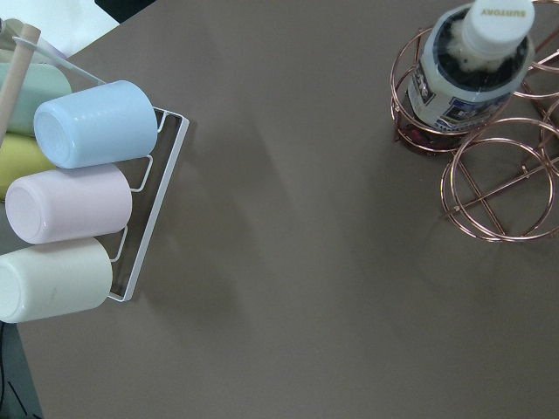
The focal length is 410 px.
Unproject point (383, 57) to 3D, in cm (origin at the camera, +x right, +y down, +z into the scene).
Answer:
(11.0, -16.4, 42.9)

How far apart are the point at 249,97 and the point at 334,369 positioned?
1.020 ft

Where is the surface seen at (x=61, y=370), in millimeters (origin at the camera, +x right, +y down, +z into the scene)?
(-271, 197, 502)

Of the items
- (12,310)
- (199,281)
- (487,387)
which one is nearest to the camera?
(12,310)

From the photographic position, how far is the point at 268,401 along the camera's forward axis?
0.430 meters

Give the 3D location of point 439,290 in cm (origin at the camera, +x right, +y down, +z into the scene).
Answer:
(15.5, 7.6, 39.5)

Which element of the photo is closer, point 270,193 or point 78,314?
point 270,193

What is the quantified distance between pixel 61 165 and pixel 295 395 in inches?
12.52

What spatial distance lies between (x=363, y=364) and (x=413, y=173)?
0.199 metres

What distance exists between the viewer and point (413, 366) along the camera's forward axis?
0.395 m

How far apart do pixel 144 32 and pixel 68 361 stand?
422 millimetres

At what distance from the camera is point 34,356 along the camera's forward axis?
0.515 metres

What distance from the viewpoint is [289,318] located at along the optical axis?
0.432m

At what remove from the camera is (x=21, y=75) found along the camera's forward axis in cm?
33.8

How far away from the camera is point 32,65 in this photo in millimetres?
408

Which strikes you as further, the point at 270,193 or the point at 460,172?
the point at 270,193

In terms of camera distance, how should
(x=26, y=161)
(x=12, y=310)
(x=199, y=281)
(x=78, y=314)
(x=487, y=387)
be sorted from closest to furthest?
1. (x=12, y=310)
2. (x=487, y=387)
3. (x=26, y=161)
4. (x=199, y=281)
5. (x=78, y=314)

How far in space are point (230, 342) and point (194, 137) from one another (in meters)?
0.239

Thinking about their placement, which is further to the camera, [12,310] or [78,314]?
[78,314]

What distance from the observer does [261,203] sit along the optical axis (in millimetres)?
452

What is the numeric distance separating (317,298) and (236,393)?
5.43 inches

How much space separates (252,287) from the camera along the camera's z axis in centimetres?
44.6

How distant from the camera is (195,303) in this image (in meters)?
0.462
